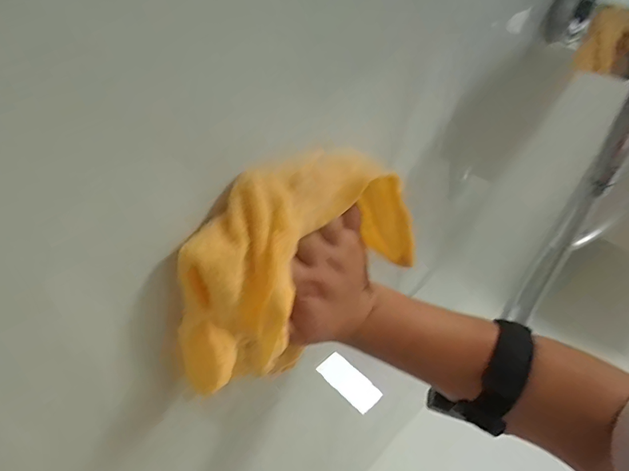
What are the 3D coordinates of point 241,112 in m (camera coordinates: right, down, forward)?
(-0.142, -0.238, 0.823)

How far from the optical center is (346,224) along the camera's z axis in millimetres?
282

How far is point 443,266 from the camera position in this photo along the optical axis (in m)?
0.802

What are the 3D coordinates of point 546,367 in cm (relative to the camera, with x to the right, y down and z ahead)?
(16.5, 9.4, 30.3)

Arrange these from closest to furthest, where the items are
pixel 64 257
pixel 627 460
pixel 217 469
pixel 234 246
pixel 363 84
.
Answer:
pixel 234 246, pixel 627 460, pixel 363 84, pixel 64 257, pixel 217 469

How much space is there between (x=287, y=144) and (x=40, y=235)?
48.9 centimetres

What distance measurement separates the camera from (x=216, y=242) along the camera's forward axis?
205mm

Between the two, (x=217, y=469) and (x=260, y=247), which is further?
(x=217, y=469)

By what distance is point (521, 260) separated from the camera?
682mm

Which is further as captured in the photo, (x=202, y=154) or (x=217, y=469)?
(x=217, y=469)

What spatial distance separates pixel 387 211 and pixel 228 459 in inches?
39.77

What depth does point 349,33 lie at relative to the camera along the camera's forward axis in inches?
25.50

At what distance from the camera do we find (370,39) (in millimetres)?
630

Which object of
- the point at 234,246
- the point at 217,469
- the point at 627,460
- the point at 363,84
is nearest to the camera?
the point at 234,246

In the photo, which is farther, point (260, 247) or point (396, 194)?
point (396, 194)

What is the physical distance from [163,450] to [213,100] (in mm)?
817

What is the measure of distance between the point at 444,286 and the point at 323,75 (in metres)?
0.453

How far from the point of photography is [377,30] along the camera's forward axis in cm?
61.3

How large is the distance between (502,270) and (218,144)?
0.585 meters

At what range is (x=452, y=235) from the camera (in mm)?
744

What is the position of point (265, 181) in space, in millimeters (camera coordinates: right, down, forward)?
(-24, -27, 210)

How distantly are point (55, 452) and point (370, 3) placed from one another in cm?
104.8

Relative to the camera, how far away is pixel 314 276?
0.266 meters
